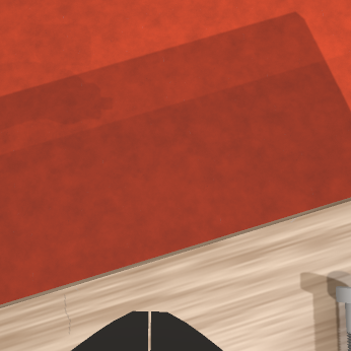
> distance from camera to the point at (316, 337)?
17.3 cm.
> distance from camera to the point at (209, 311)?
17.5 cm.
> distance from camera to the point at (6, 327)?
16.9 cm.
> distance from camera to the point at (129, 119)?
106.0 cm.
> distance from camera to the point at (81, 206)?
97.5 cm.
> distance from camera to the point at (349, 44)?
115.6 cm.
